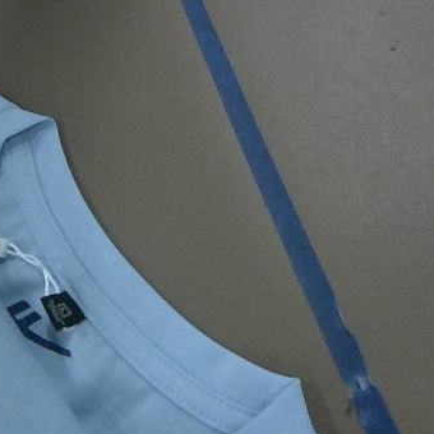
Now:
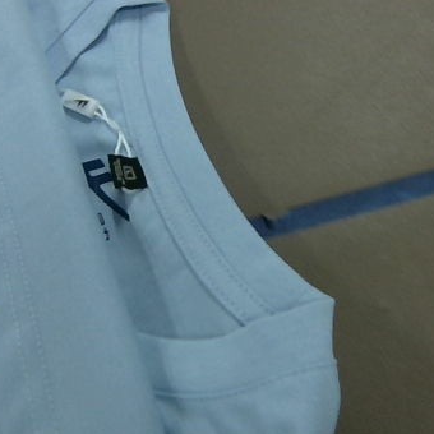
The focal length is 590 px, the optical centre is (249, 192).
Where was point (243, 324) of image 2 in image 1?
moved
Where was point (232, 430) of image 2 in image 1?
out of view
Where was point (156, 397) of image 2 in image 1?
out of view
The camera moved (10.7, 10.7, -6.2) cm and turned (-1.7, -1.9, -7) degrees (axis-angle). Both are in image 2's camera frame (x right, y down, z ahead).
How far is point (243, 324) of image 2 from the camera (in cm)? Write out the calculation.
In image 1: it moved, so can't triangulate
Depth by eye ≈ 21.1 cm
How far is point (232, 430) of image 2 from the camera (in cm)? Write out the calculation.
In image 1: out of view, so can't triangulate
Depth by eye ≈ 19.3 cm
